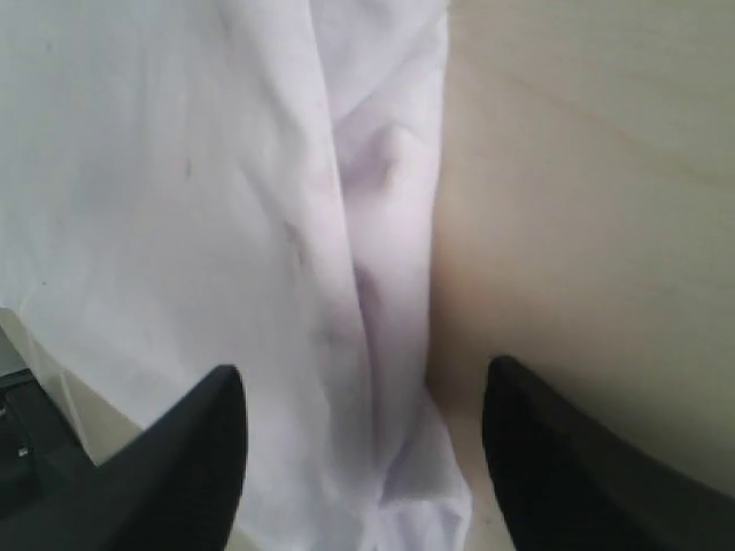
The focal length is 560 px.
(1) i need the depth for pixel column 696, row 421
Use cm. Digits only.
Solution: 9.8
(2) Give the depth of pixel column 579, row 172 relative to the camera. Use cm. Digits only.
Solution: 10.5
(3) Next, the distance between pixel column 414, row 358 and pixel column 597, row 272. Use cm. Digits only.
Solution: 4.6
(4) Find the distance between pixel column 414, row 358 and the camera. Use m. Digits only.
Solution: 0.132
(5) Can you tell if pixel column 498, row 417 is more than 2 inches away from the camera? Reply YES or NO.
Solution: YES
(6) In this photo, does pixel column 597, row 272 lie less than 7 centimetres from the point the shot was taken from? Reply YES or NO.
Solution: NO
